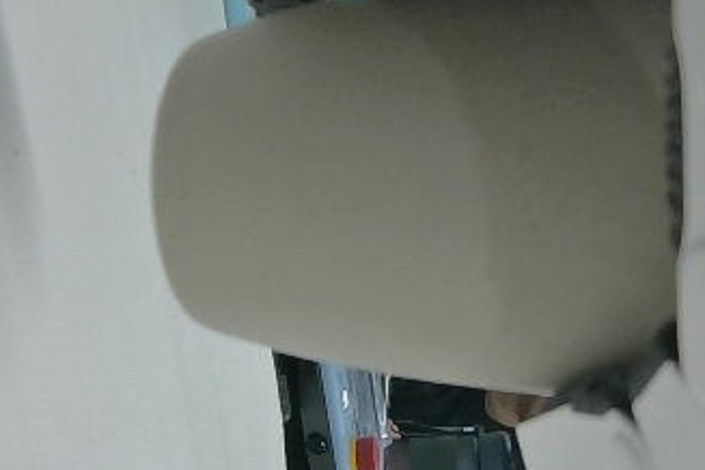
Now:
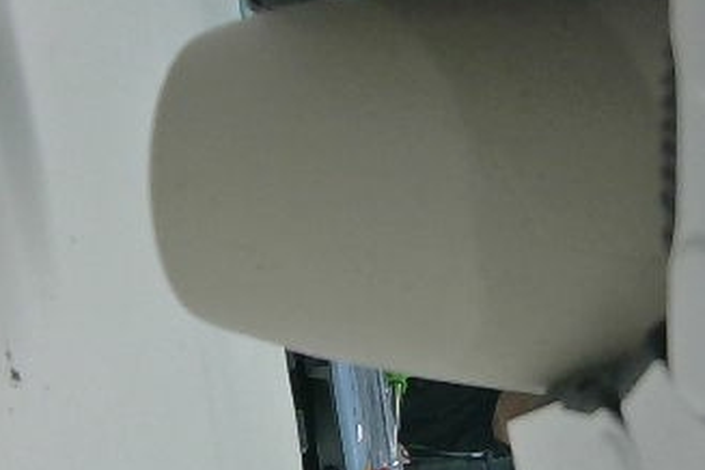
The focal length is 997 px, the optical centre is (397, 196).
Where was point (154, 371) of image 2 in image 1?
[113, 311]
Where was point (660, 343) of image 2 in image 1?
on the gripper
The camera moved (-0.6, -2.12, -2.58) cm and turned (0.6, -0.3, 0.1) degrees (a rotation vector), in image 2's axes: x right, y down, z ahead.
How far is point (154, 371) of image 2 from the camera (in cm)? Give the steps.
Match in image 1: (113, 311)
Lens distortion: small
With the camera's turn undone = (113, 311) rotated by (-0.6, 0.3, -0.1) degrees = (118, 322)
Disparity in y = 322 - 371 = -49 px
Pixels from centre = 322 - 196 = 126 px
Depth = (focal length * move down - pixels from centre * move ahead) / disparity = (997 * (-2.12) - 126 * (-2.58)) / (-49) = (-2113.64 - (-325.08)) / (-49) = -1788.56 / (-49) = 36.5 cm
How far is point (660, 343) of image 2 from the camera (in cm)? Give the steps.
Match in image 1: it moves with the camera, so can't triangulate
Depth by eye ≈ 10.5 cm
